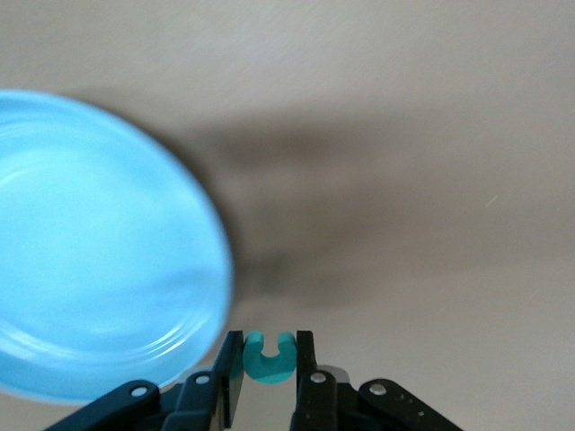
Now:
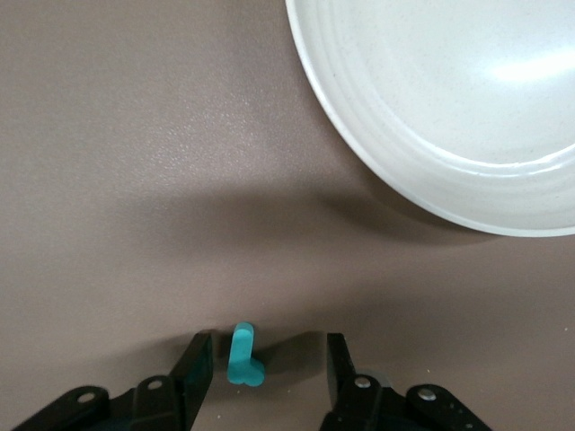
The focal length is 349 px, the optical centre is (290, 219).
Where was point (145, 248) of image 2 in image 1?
out of view
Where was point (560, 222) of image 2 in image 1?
out of view
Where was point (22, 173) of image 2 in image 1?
out of view
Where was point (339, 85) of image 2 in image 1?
out of view
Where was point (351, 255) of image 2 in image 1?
out of view
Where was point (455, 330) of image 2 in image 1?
out of view
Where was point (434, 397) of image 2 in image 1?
on the gripper
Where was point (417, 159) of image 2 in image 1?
out of view
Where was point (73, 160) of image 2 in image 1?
out of view
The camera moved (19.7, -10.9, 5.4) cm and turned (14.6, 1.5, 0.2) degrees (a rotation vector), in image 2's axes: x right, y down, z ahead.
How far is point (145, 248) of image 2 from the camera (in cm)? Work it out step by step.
Match in image 1: out of view, so can't triangulate
Depth by eye ≈ 15.2 cm
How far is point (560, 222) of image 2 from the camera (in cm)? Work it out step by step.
Match in image 1: out of view, so can't triangulate
Depth by eye ≈ 14.6 cm
